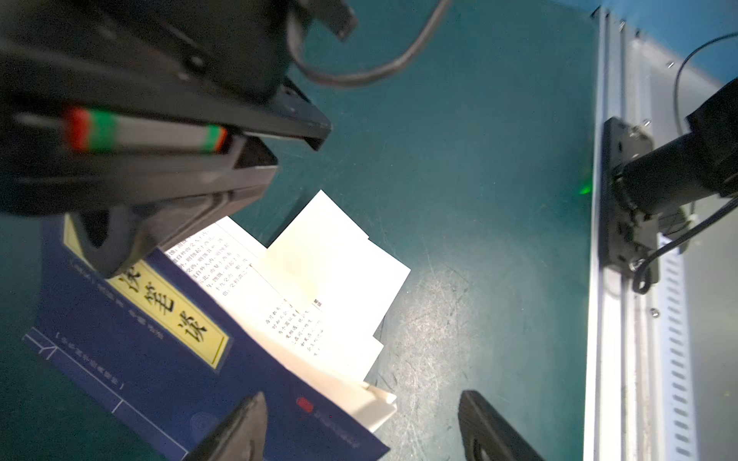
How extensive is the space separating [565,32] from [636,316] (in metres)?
0.371

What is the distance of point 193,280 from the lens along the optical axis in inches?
4.09

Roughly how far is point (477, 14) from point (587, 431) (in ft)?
1.462

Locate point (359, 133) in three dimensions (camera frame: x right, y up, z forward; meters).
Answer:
(-0.005, 0.094, 0.247)

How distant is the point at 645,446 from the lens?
0.235 m

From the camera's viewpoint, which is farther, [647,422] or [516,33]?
[516,33]

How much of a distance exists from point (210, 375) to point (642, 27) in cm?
66.7

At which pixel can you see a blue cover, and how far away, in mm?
(140, 350), 135 mm

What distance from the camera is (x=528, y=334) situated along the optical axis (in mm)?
235

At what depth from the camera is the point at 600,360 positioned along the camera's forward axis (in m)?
0.245

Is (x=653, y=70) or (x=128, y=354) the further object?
(x=653, y=70)

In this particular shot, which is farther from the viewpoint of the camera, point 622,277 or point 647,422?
point 622,277

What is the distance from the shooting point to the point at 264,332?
0.181m

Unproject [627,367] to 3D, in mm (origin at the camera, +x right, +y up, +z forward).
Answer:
(255, -117, 250)

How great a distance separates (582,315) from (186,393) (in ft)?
1.082

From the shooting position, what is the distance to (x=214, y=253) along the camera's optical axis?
0.189m

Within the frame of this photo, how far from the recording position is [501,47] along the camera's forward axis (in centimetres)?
33.1

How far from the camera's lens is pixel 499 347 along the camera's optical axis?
0.739 ft
